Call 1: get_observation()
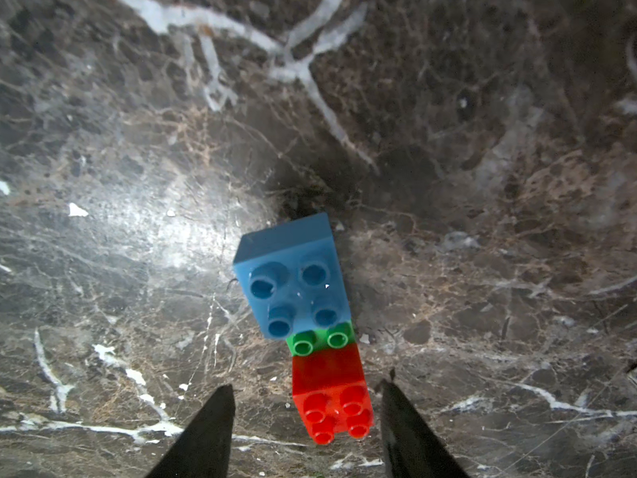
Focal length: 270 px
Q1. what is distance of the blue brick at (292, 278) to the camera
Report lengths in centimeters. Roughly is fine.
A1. Approximately 8 cm

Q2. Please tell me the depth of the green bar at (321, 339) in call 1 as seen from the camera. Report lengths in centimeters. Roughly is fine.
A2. Approximately 12 cm

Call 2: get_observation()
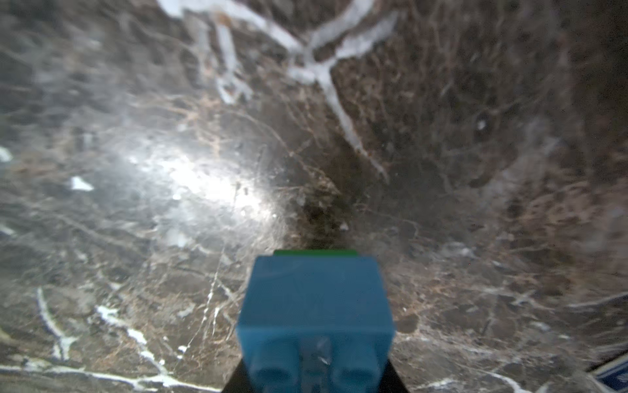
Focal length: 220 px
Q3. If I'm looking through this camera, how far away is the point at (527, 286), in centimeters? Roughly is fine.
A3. Approximately 12 cm

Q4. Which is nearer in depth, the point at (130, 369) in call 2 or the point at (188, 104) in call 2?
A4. The point at (188, 104) in call 2

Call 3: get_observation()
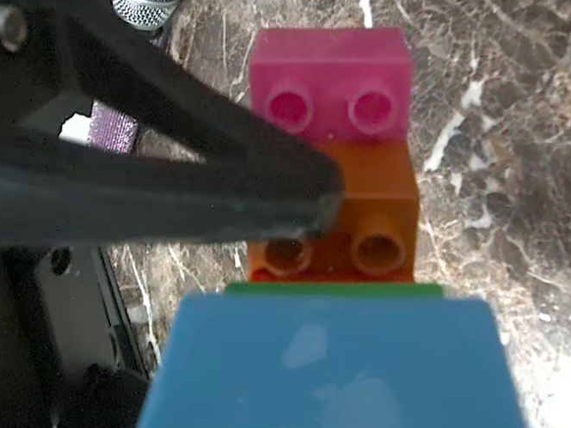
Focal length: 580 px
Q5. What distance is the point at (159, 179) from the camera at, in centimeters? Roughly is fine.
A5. Approximately 8 cm

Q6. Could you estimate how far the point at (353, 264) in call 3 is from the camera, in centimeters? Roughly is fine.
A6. Approximately 10 cm

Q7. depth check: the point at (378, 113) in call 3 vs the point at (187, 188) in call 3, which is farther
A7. The point at (378, 113) in call 3

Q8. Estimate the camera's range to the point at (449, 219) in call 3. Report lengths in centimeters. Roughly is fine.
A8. Approximately 21 cm

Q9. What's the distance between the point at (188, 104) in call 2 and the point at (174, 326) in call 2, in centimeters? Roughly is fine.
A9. Approximately 13 cm

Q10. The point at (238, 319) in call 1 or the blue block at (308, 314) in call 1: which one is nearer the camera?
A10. The blue block at (308, 314) in call 1

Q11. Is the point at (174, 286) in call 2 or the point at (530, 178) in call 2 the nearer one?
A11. The point at (530, 178) in call 2

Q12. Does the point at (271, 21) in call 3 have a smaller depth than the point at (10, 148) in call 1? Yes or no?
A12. No

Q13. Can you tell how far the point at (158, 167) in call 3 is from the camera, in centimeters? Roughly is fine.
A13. Approximately 8 cm

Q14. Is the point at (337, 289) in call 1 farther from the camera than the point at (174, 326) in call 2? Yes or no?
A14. No

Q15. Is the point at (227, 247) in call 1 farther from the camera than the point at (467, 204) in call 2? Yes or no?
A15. Yes

